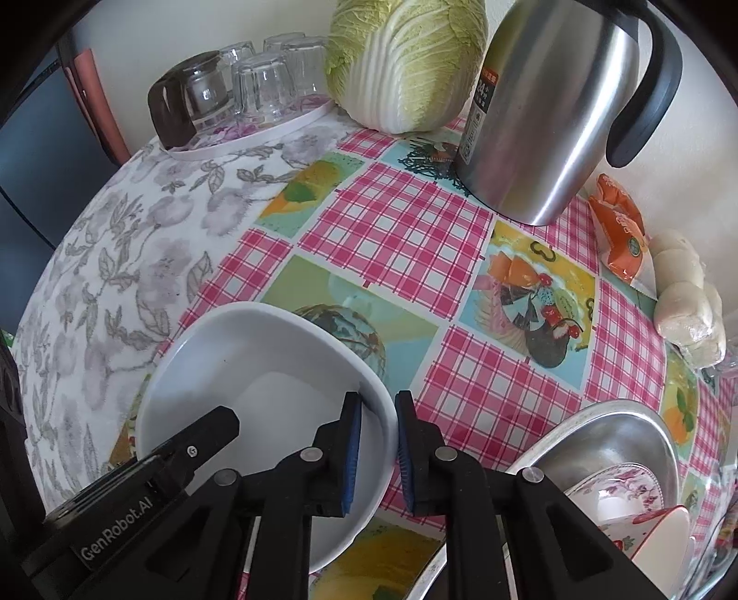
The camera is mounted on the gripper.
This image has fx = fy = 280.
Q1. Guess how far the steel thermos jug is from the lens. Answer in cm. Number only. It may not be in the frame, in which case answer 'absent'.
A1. 13

